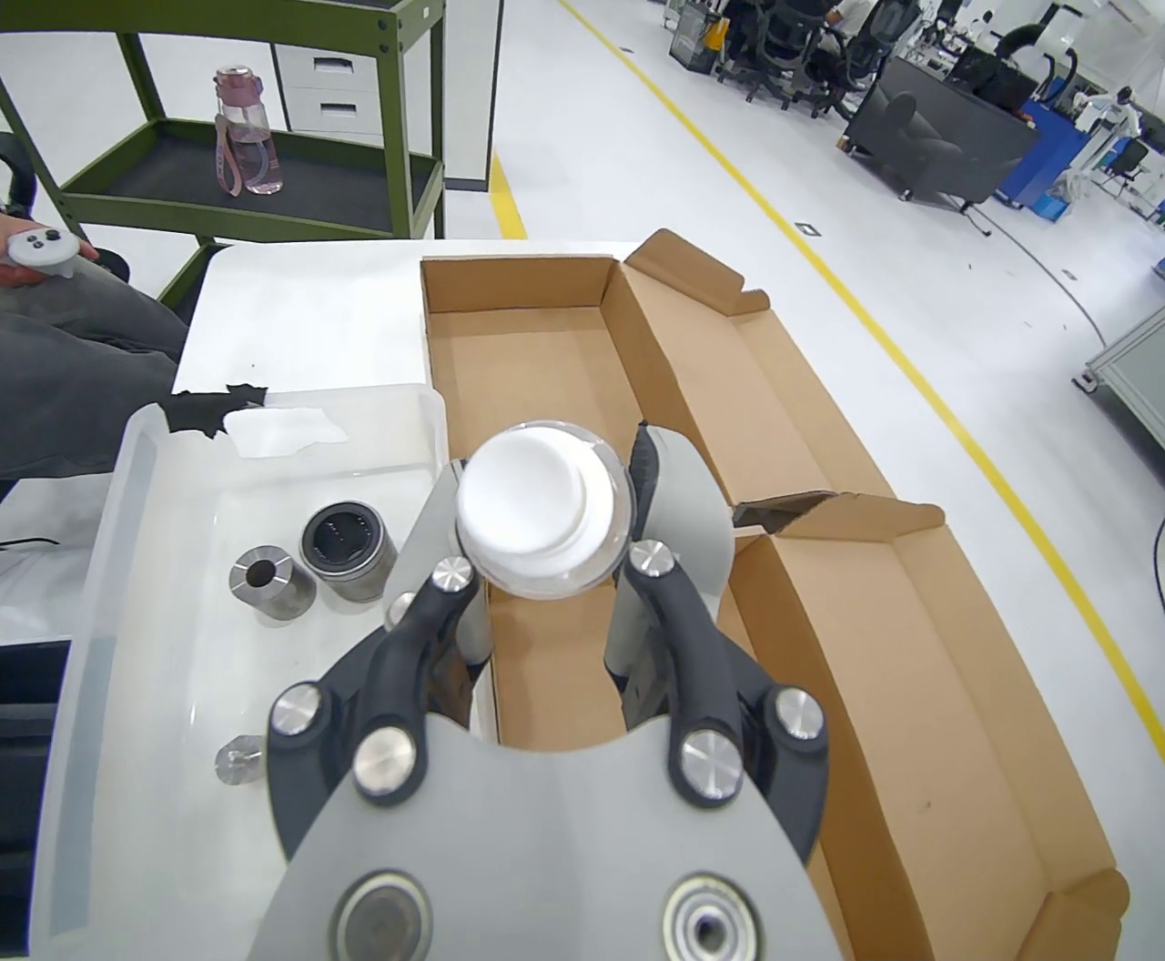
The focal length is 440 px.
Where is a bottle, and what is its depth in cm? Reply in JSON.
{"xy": [244, 151], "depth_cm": 80.4}
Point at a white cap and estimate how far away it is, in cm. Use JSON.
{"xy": [507, 531], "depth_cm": 8.9}
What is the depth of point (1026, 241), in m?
2.982
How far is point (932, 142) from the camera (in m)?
2.482
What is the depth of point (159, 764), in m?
0.249
